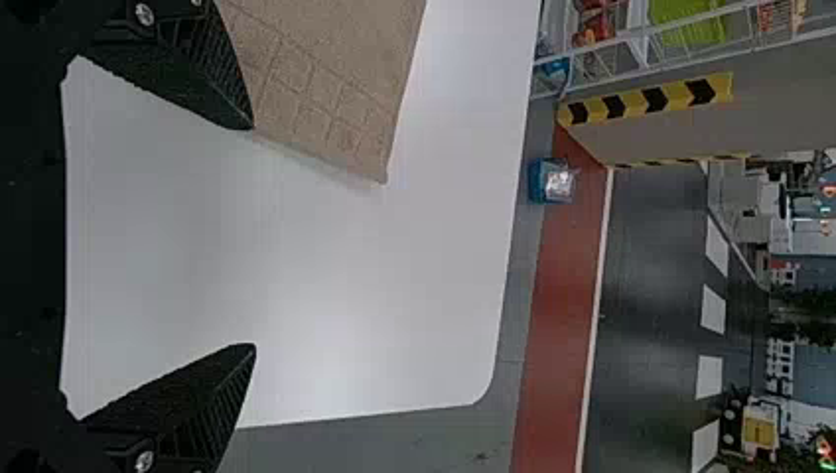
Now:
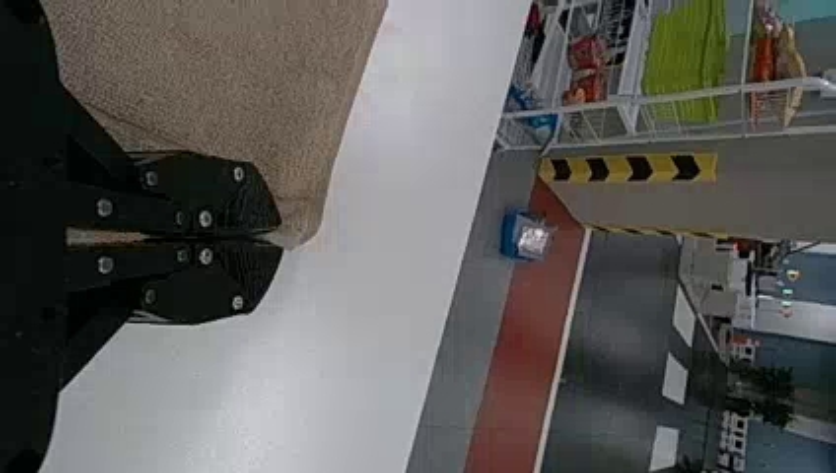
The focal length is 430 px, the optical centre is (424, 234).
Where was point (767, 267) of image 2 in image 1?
[802, 187]
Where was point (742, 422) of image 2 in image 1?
[788, 347]
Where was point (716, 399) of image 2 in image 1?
[757, 324]
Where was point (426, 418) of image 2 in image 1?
hidden
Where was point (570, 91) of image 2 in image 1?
[580, 33]
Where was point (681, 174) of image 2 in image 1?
[696, 99]
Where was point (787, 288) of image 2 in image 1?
[825, 206]
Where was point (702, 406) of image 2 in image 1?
[745, 334]
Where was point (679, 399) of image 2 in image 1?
[719, 328]
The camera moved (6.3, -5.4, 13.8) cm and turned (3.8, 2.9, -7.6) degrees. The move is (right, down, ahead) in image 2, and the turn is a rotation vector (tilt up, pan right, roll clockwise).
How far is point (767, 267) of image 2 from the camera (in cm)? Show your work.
Match in image 1: (802, 187)
Lens distortion: small
With the camera's turn undone = (802, 187) rotated by (-3.8, -2.9, 7.6) degrees = (766, 264)
Parallax in y = 264 − 267 = -3 px, too small to triangulate
Estimated depth ≈ 829.0 cm
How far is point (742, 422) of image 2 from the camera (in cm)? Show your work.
Match in image 1: (788, 347)
Lens distortion: small
With the camera's turn undone = (788, 347) rotated by (-3.8, -2.9, 7.6) degrees = (741, 418)
Parallax in y = 418 − 422 = -4 px, too small to triangulate
Estimated depth ≈ 1020.3 cm
